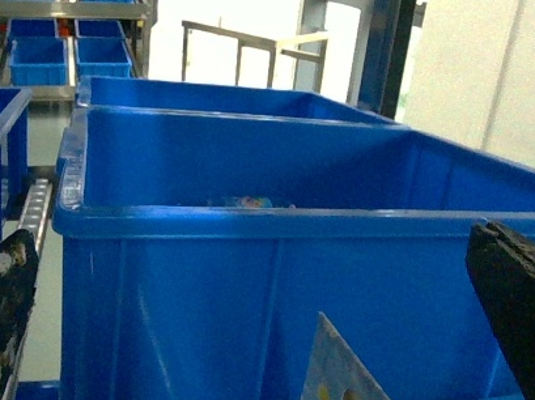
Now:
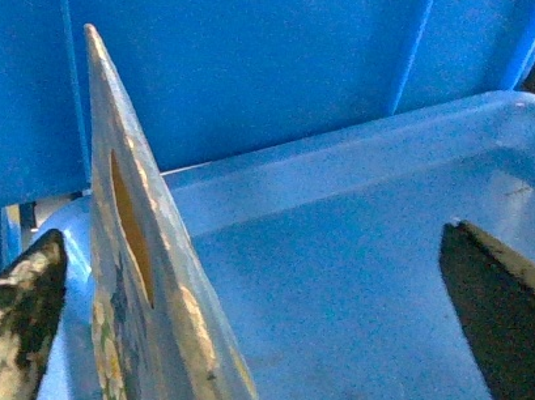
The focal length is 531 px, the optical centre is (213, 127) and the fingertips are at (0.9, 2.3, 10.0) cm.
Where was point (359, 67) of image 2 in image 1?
[458, 354]
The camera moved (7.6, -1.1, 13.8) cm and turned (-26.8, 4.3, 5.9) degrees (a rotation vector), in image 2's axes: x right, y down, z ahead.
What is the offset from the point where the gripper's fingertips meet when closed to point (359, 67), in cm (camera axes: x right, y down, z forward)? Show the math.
Same point in image 1: (458, 354)
Lens distortion: small
With the camera's turn undone = (458, 354) rotated by (26.8, -4.3, -5.9) degrees = (404, 69)
Shift in x = 404 - 359 = 45 px
Pixels from centre = 404 - 213 = 191 px
Depth = (focal length * move right - pixels from centre * move ahead) / shift = (531 * 7.6 - 191 * 13.8) / 45 = (4035.6 - 2635.8) / 45 = 1399.8 / 45 = 31.1 cm
Right of the camera = (x - centre x) * depth / focal length = (359 - 213) * 31.1 / 531 = 8.6 cm
Down from the camera = (y - centre y) * depth / focal length = (67 - 127) * 31.1 / 531 = -3.5 cm
From the fingertips = (right, down, depth) - fingertips = (8.6, -3.5, 31.1) - (0.9, 2.3, 10.0) = (7.7, -5.8, 21.1) cm
Between the fingers? no
